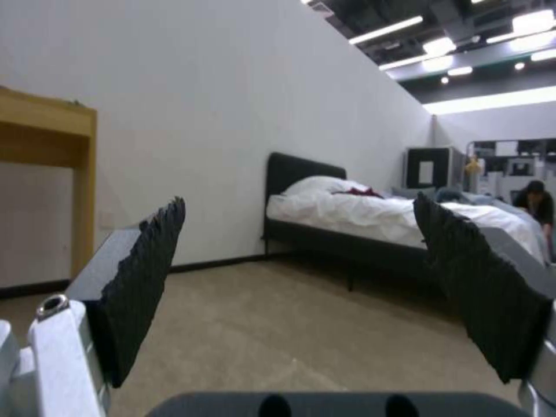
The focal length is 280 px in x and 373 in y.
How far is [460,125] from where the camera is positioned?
20.361ft

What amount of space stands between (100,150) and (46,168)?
283 millimetres

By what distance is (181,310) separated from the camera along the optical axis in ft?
5.17

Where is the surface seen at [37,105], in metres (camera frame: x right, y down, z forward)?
(-1.077, -0.338, 1.237)

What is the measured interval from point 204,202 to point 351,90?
2.47 metres

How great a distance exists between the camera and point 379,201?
6.821ft

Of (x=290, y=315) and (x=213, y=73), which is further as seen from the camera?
(x=213, y=73)

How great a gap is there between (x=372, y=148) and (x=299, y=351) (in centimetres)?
350.8

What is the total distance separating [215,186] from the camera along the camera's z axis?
2355mm

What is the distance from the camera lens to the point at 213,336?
1.33 metres

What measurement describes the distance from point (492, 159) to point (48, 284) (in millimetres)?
6034

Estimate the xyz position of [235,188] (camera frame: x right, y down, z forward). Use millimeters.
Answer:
(-398, -126, 2500)

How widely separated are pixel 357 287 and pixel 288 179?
1133 mm

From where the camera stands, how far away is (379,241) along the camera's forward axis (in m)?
2.01

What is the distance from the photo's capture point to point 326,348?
1.33 m

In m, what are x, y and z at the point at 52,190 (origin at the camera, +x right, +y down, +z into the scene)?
(-1.338, -0.075, 1.636)

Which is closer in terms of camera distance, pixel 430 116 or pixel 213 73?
pixel 213 73

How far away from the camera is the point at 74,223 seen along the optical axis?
1567 mm

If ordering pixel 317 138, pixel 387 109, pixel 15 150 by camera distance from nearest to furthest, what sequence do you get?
pixel 15 150 → pixel 317 138 → pixel 387 109

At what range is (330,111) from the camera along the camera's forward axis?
11.439 feet

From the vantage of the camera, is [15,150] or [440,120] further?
[440,120]

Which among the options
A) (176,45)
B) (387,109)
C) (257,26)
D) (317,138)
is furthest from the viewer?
(387,109)

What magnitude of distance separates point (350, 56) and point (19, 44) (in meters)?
3.34
